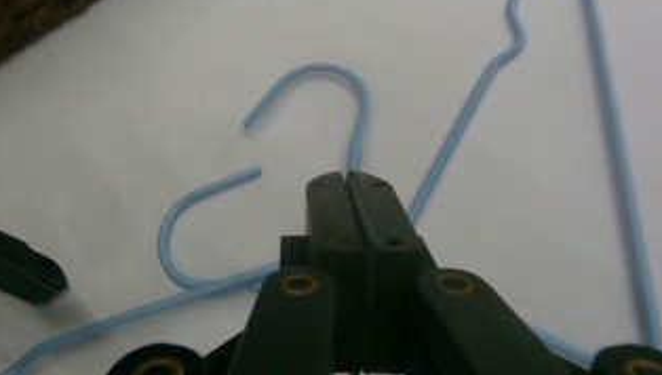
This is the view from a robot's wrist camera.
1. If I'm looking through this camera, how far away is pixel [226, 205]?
21.2 cm, roughly.
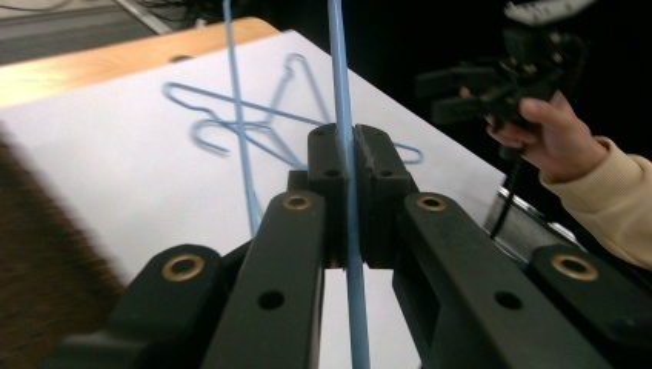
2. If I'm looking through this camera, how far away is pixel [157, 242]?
31.5 cm, roughly.
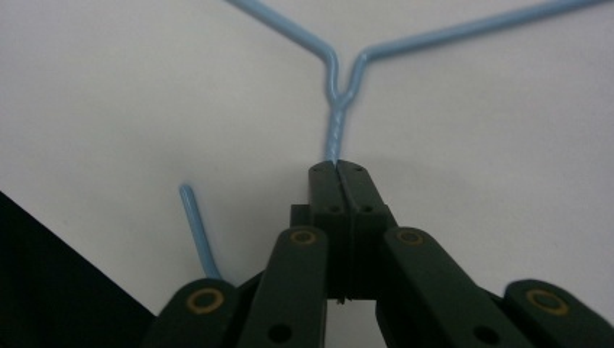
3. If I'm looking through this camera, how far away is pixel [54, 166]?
12.9 cm, roughly.
